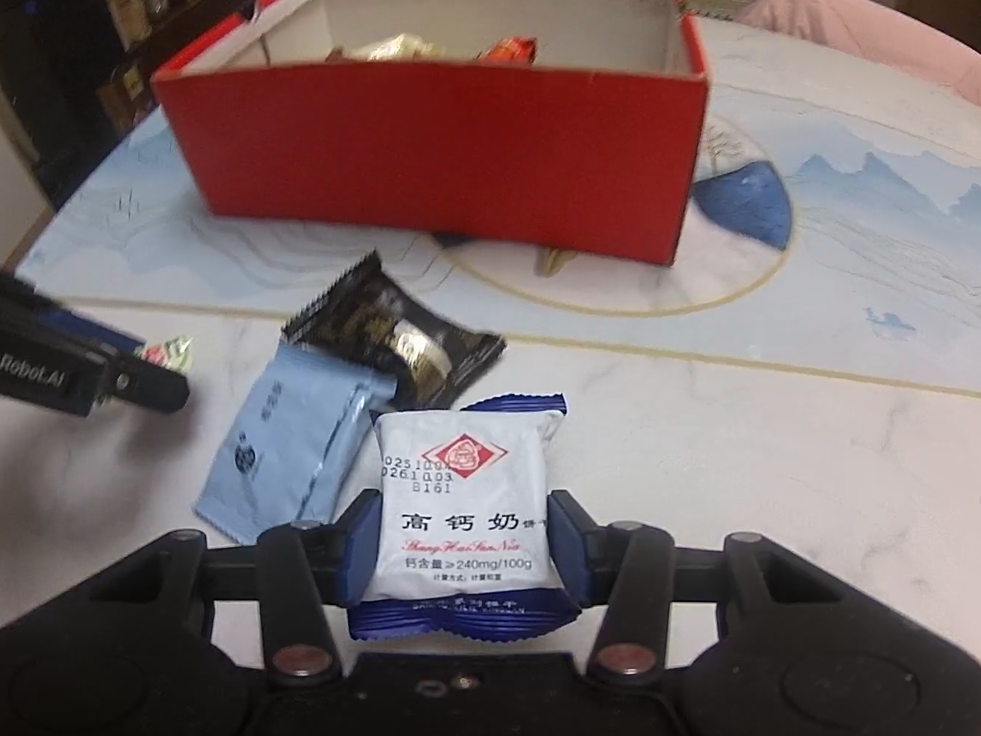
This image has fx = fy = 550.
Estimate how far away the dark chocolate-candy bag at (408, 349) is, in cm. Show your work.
Actual span: about 7.4 cm
Opposite edges: (325, 292), (466, 388)
Apparent span = sqrt((466 - 325)^2 + (388 - 292)^2) = 171 px
Depth = focal length * actual span / apparent span = 550 * 7.4 / 171 = 23.8 cm
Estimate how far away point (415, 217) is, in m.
0.282
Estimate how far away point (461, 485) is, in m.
0.144
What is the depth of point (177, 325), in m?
0.271
